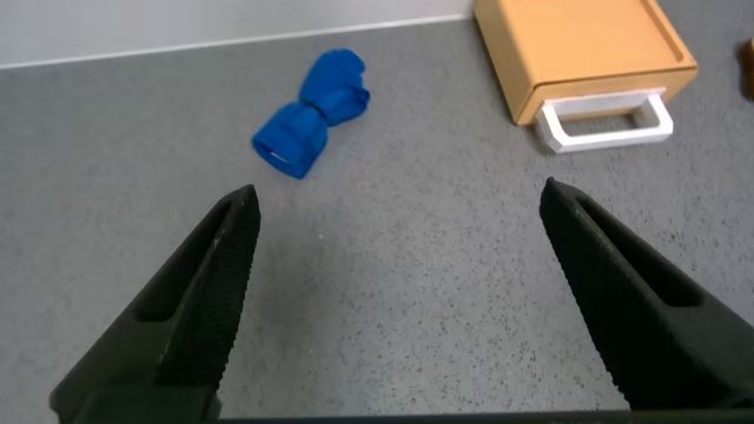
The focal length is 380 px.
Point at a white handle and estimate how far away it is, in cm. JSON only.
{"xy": [642, 99], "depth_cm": 45.3}
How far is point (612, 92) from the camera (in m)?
0.442
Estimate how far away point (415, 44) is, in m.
0.549
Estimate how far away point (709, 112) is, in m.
0.495
